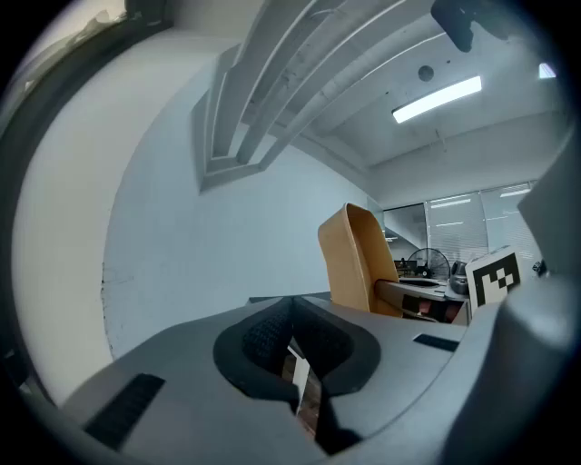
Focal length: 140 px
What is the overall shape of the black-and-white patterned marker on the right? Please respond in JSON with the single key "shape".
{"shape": "square"}

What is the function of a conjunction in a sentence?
A conjunction joins words, phrases or clauses together.

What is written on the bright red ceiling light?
The ceiling light is white, not red.

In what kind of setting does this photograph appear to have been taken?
It appears to have been taken indoors, in a room with pale walls and overhead lighting.

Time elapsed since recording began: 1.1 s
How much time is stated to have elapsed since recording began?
1.1 s

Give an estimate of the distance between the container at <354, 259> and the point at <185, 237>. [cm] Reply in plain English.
The point at <185, 237> lies at a distance from the container at <354, 259> of about 135 cm.

